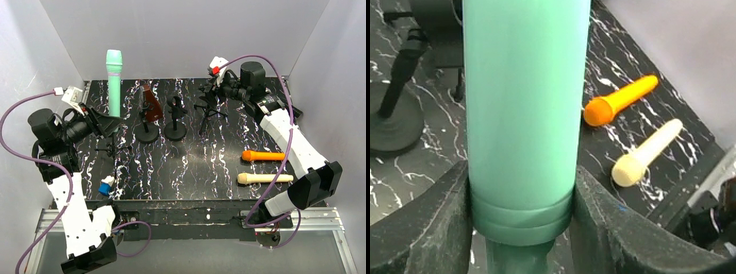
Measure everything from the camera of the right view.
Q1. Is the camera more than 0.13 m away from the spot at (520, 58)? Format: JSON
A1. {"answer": false}

